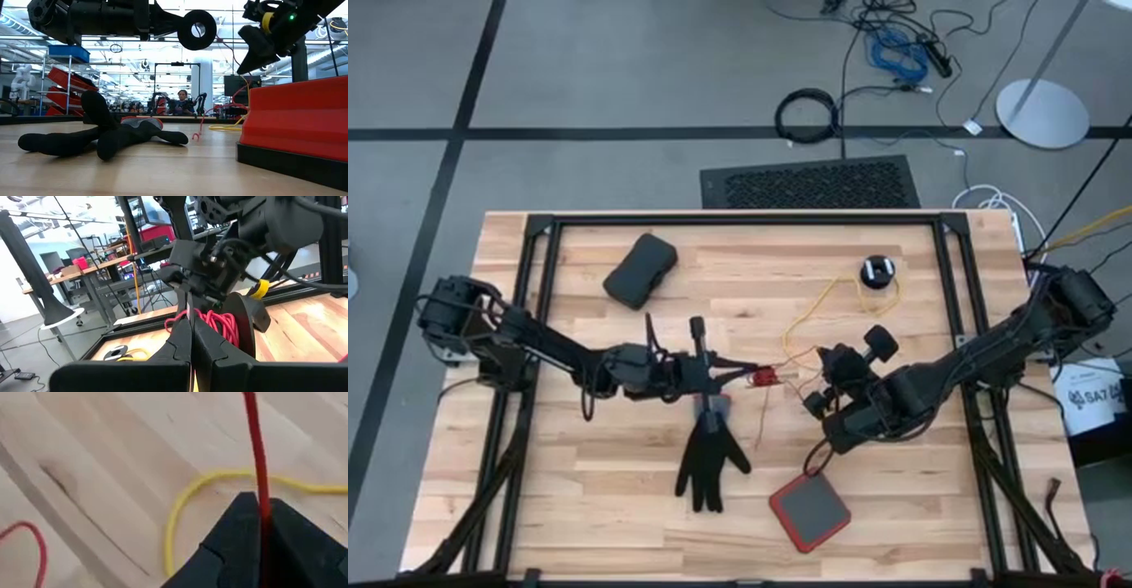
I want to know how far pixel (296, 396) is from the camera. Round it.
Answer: approximately 31 centimeters
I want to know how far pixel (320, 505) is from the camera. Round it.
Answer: approximately 26 centimeters
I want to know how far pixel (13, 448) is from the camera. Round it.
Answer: approximately 25 centimeters
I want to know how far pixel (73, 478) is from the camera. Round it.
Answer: approximately 25 centimeters
